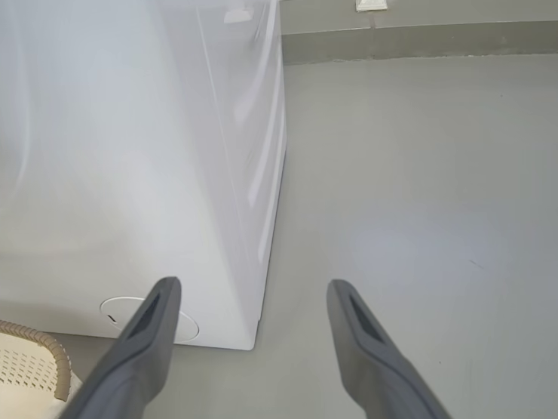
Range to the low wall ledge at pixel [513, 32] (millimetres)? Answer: 790 mm
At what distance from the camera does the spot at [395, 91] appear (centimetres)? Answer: 76.4 cm
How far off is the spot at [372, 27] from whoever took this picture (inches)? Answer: 32.1 in
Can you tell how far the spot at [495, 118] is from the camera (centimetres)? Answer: 67.5 cm
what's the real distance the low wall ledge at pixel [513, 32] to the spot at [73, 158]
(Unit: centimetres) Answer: 89.4 cm
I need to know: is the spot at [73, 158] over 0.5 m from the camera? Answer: no
